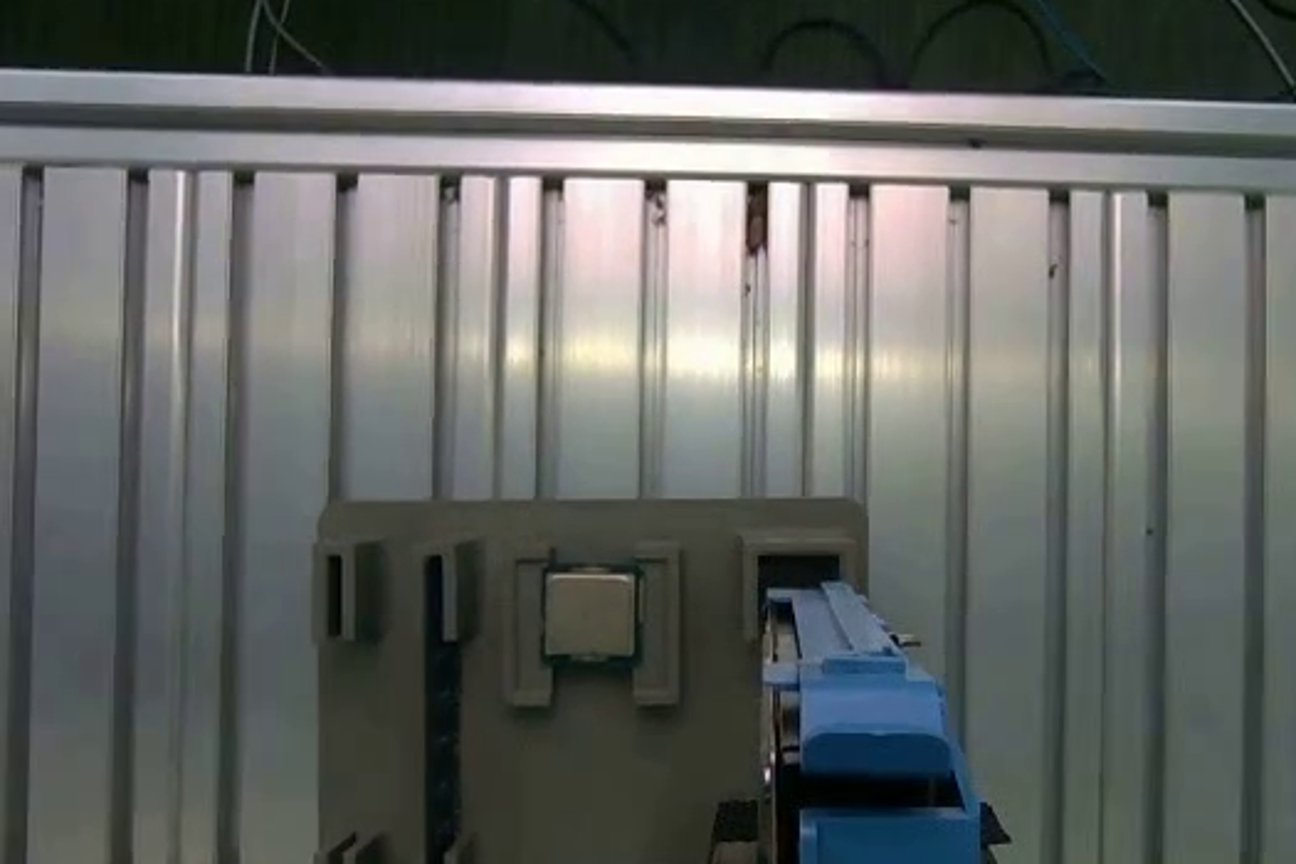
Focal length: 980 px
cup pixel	Not in this picture
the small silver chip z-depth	35.8 cm
